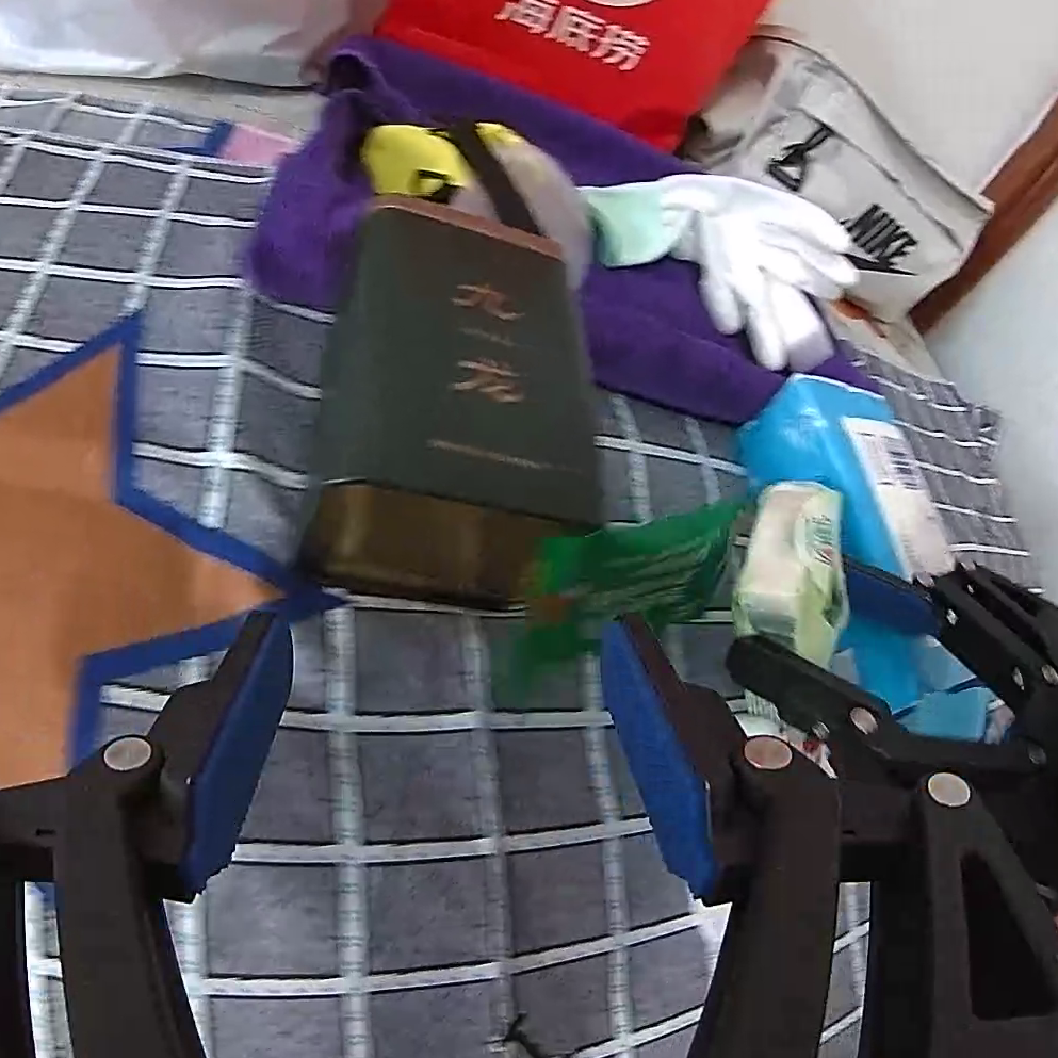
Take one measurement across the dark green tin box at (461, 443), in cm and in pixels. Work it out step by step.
Physical size: about 13.0 cm
Edge pixels: (442, 601), (489, 222)
Size in pixels = sqrt((489 - 442)^2 + (601 - 222)^2) = 382 px
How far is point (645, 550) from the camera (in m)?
0.175
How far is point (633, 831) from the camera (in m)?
0.185
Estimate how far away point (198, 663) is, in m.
0.167
